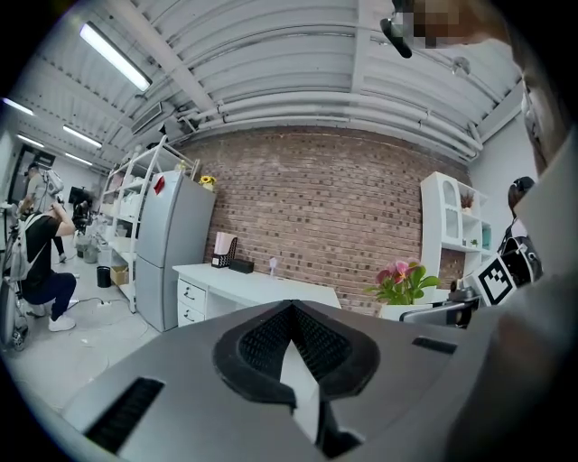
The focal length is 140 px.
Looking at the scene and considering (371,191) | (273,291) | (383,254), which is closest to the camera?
(273,291)

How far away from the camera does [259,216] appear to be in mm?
1429

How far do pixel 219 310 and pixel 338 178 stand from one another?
165.0 cm

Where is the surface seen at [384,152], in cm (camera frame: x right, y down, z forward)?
(113.0, -93.1, 128.4)

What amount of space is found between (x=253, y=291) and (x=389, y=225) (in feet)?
4.462

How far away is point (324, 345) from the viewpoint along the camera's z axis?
0.066 m

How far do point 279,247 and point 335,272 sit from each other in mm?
593

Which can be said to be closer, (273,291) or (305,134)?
(273,291)

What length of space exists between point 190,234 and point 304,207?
3.899 ft

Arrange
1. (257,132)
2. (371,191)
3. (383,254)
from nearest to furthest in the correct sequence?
(383,254) < (371,191) < (257,132)

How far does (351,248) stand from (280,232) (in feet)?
2.339

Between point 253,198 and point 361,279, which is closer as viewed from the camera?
point 361,279

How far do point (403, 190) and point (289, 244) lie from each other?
1.368 m

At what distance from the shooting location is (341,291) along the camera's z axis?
3.852ft

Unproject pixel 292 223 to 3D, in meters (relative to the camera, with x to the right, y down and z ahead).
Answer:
(0.034, -0.071, 1.353)

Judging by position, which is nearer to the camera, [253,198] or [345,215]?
[345,215]

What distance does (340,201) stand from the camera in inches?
51.08

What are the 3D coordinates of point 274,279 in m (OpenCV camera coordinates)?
(-0.134, 0.449, 1.199)

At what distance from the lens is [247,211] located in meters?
1.465

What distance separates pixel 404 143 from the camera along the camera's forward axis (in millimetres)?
1251

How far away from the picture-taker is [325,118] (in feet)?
4.260

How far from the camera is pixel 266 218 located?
4.623 feet

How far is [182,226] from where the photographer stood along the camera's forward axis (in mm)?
1091
